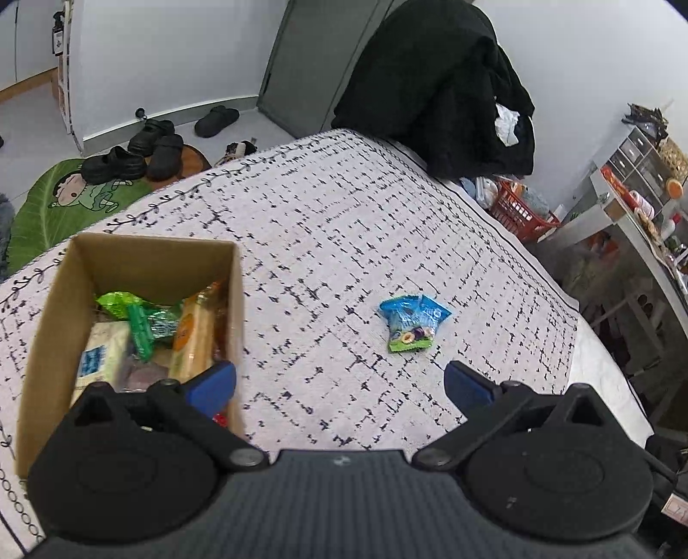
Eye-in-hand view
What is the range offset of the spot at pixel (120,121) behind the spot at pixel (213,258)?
678 millimeters.
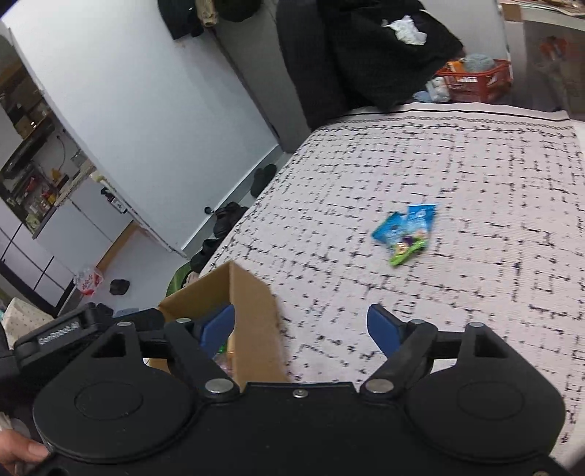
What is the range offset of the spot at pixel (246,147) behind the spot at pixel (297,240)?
1117 millimeters.
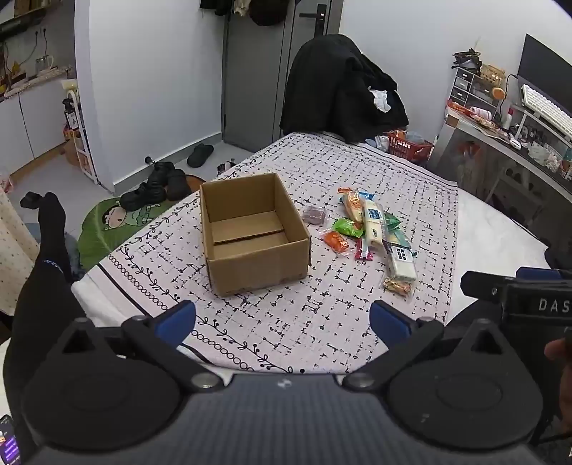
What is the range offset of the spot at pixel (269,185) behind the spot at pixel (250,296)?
100 millimeters.
